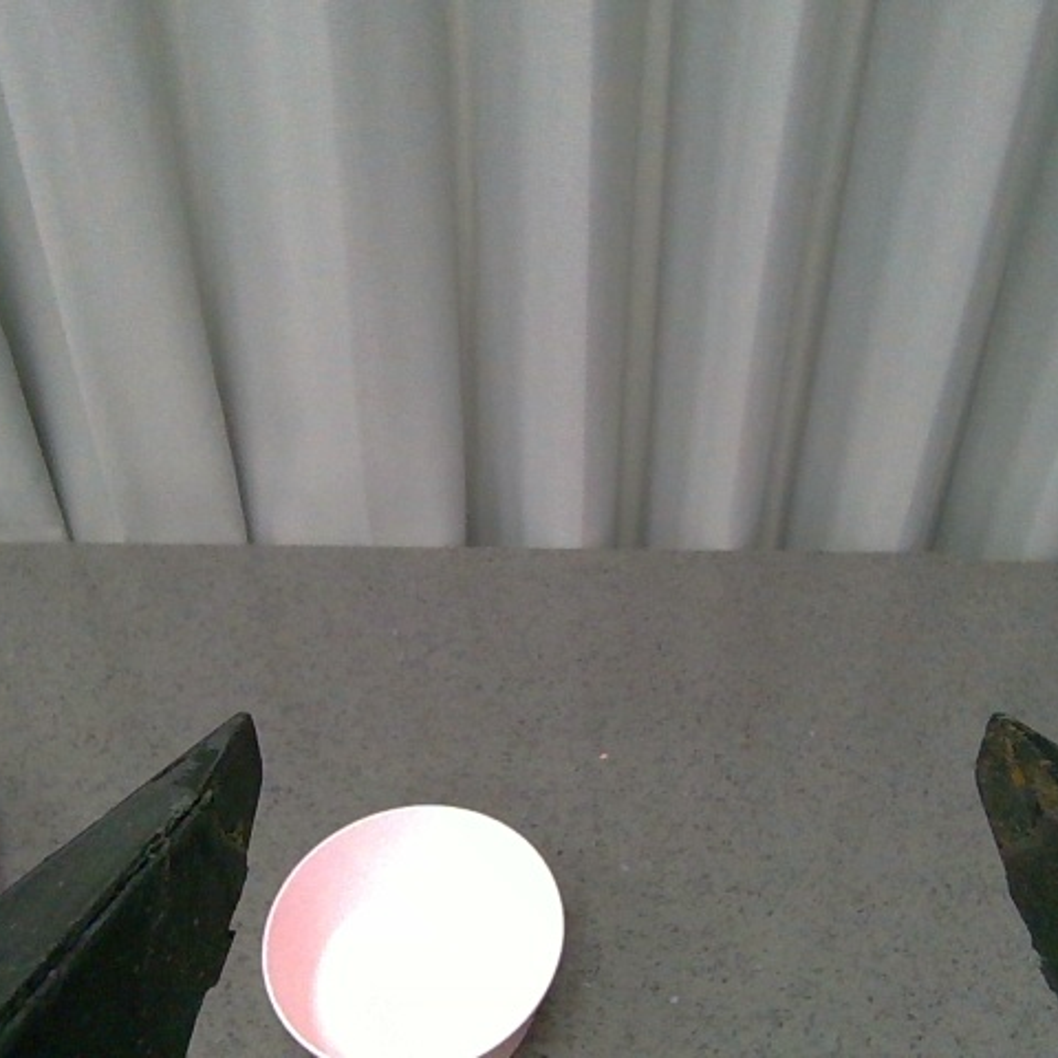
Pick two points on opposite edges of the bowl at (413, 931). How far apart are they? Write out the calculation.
Real size ≈ 12.4 cm
Opposite edges: (265, 931), (563, 931)
Apparent size = 563 - 265 = 298 px
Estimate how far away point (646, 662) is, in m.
0.58
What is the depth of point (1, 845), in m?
0.45
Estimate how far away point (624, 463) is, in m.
0.71
